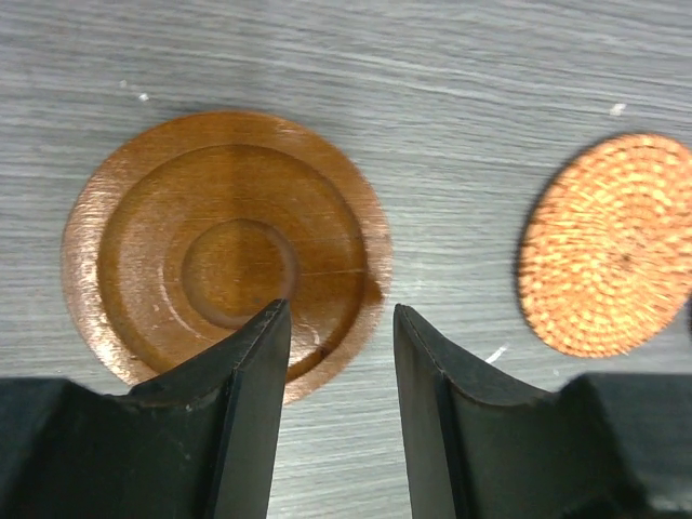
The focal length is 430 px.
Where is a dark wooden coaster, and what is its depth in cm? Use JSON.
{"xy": [222, 243], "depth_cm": 14.7}
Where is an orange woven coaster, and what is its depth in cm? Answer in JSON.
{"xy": [611, 243], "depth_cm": 18.9}
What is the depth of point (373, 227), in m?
0.156
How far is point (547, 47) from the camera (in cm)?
16.2
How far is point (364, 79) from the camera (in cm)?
14.8
